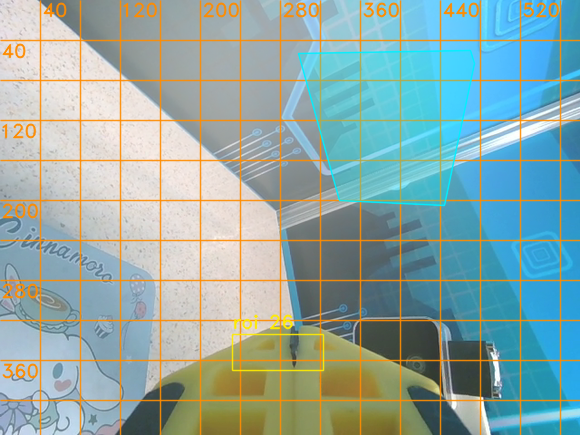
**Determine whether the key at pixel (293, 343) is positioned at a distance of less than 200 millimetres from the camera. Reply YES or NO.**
YES.

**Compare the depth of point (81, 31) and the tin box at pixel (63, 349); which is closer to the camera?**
tin box at pixel (63, 349)

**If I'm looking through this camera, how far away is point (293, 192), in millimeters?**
835

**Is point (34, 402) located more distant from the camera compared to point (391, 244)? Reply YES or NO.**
NO.

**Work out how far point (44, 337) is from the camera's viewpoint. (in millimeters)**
198

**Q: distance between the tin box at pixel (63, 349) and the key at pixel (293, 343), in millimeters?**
190

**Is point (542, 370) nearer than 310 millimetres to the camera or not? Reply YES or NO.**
NO.

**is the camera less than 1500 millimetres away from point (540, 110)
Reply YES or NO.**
YES.

